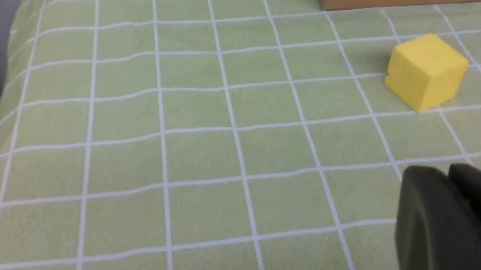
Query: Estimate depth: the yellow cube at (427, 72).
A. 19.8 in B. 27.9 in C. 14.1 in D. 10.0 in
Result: C. 14.1 in
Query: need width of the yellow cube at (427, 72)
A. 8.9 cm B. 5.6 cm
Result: B. 5.6 cm
